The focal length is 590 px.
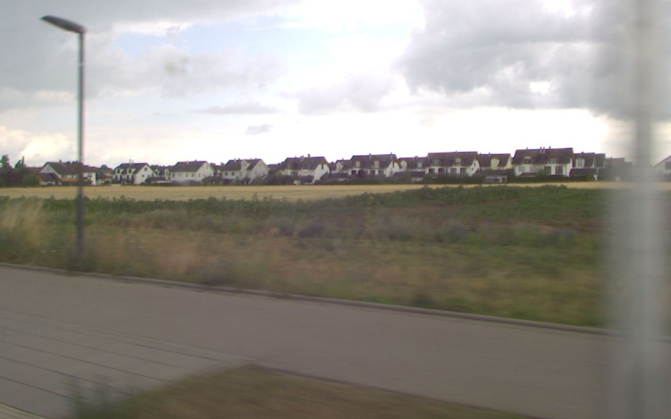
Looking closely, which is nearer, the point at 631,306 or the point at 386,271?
the point at 631,306

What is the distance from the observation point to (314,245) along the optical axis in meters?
17.5

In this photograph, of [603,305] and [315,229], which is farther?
[315,229]

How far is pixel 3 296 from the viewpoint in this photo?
7839 mm

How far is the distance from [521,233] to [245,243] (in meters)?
8.12

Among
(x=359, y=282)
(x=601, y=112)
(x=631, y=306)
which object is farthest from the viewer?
(x=359, y=282)

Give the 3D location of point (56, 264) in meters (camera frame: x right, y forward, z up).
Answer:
(-5.04, 10.54, -0.95)

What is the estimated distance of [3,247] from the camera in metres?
11.7

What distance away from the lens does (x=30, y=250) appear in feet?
37.3

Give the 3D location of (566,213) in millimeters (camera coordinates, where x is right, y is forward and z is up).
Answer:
(13403, 34714, -175)

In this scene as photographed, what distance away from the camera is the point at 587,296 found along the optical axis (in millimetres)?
8663

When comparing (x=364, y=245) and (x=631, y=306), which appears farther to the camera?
(x=364, y=245)

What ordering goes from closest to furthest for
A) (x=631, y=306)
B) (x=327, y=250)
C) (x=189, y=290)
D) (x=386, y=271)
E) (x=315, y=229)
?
1. (x=631, y=306)
2. (x=189, y=290)
3. (x=386, y=271)
4. (x=327, y=250)
5. (x=315, y=229)

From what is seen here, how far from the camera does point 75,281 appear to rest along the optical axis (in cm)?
921

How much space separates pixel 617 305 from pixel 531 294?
140 centimetres

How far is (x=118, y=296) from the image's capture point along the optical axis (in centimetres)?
794

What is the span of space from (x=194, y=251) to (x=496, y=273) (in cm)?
527

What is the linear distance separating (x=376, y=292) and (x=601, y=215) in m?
27.2

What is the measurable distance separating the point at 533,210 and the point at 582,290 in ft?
90.5

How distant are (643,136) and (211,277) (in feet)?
24.0

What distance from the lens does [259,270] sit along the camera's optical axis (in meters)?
8.67

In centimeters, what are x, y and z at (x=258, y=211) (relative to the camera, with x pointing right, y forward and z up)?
(-411, 3157, -11)

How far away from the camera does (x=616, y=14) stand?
1886mm
